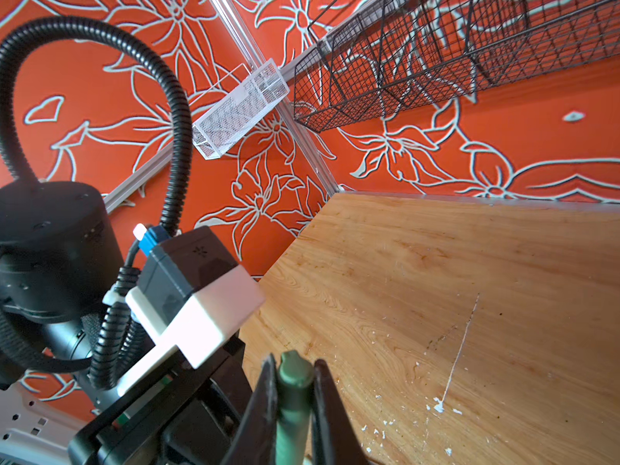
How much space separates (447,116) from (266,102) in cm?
40.6

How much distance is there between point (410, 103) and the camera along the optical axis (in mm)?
537

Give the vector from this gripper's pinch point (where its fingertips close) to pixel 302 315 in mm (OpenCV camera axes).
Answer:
(-14, 130, 512)

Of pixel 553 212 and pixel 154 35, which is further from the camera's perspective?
pixel 154 35

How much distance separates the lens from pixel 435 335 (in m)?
0.423

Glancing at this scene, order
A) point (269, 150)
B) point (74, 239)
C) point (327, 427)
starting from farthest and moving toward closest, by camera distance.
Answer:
point (269, 150) → point (74, 239) → point (327, 427)

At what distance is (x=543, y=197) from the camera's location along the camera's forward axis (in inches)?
19.58

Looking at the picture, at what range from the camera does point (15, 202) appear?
0.441ft

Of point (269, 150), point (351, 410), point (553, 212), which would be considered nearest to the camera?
point (351, 410)

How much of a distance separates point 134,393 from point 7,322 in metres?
0.093

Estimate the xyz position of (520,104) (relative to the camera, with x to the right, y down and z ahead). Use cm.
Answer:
(32.8, -18.9, 42.3)

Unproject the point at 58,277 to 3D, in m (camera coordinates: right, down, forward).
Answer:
(-0.135, 0.022, 0.132)

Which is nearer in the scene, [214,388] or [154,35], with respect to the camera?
[214,388]

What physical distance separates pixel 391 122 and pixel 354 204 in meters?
0.261

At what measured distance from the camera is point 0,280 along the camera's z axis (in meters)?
0.125

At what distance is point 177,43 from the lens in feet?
2.081

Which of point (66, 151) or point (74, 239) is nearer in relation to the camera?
point (74, 239)

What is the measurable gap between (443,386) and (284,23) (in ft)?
2.412

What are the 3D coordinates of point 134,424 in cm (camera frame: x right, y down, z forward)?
(-8.4, 8.6, 12.2)

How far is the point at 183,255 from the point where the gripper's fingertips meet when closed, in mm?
61

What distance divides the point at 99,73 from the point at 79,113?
9.6 cm

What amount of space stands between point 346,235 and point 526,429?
0.479m

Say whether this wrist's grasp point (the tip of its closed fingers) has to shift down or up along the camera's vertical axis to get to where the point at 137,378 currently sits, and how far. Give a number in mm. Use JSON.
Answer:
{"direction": "down", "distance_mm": 18}

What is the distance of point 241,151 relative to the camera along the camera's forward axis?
76.9 cm

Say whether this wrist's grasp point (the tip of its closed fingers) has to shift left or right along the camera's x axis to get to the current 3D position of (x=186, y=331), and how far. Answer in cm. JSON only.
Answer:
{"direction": "left", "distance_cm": 4.2}

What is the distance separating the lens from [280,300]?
0.687 metres

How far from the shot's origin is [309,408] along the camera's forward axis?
71 mm
